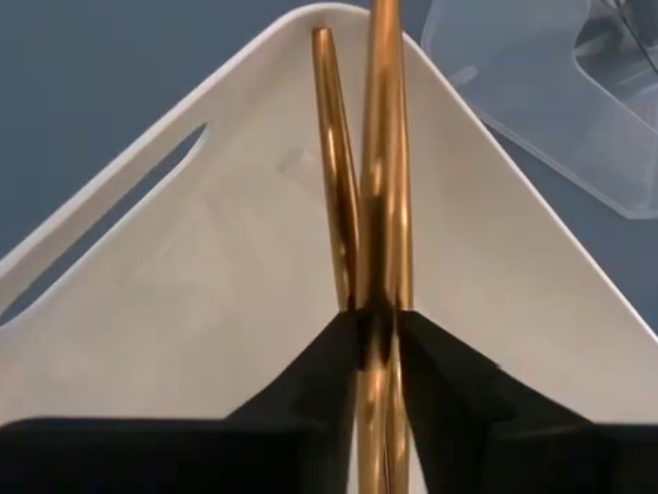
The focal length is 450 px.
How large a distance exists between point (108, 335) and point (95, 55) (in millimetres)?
91

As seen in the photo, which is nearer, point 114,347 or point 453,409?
point 453,409

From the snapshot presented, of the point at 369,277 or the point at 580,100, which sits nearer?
the point at 369,277

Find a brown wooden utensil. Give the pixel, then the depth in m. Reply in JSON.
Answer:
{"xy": [381, 151], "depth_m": 0.093}

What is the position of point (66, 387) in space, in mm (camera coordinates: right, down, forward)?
(-79, 42, 132)

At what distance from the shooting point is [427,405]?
8.1 cm

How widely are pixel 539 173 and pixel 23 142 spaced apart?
0.740 feet

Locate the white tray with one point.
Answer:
(550, 275)

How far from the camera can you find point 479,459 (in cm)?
6.0

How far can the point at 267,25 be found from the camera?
17.5 cm

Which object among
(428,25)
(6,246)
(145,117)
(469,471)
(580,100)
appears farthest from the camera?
(428,25)

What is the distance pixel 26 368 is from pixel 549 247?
0.506 ft

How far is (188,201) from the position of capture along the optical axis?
6.06 inches

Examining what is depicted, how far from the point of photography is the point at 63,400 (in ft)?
0.432

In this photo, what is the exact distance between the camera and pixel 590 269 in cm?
11.9

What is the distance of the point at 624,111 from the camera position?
17.7 centimetres

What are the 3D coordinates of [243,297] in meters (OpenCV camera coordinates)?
(-0.030, 0.018, 0.158)

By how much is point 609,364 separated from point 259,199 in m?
0.131

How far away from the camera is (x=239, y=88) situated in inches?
6.34
